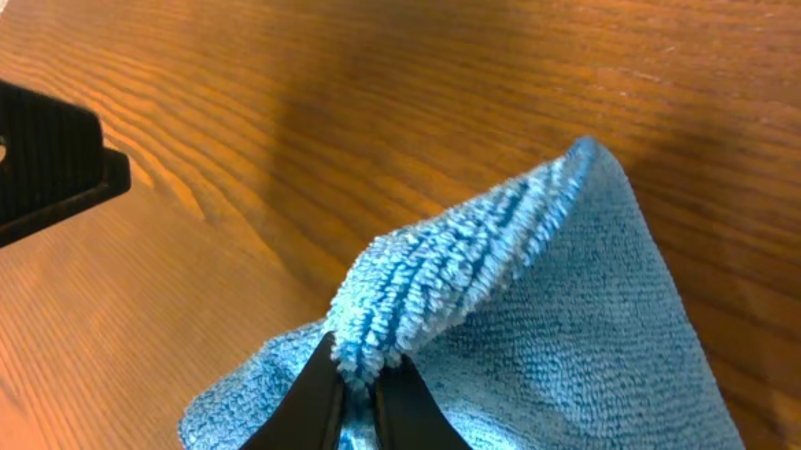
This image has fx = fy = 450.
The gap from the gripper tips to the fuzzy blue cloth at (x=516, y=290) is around 2 in.
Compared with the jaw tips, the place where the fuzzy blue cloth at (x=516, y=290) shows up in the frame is higher.
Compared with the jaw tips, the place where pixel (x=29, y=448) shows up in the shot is lower.
